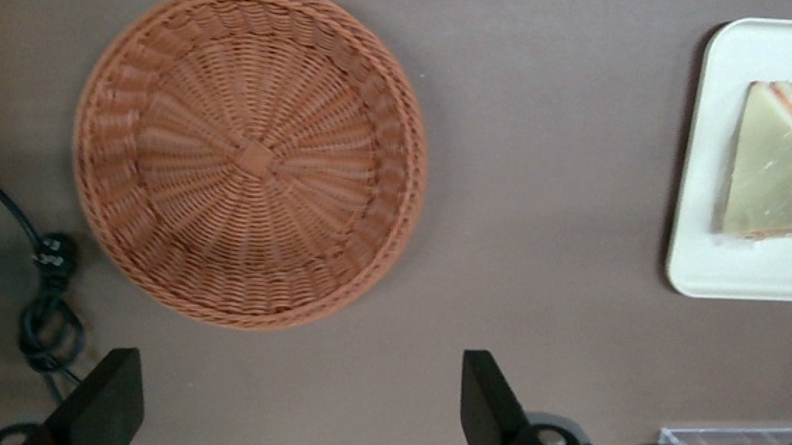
Input: How far must the arm move sideways so the gripper is aligned with the basket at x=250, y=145?
Output: left by 2.8 in
Input: camera to the basket distance pls
Output: 19.2 in
Input: The basket relative to the end effector axis, up/down, as seen from the wrist camera?
Output: up by 1.3 in
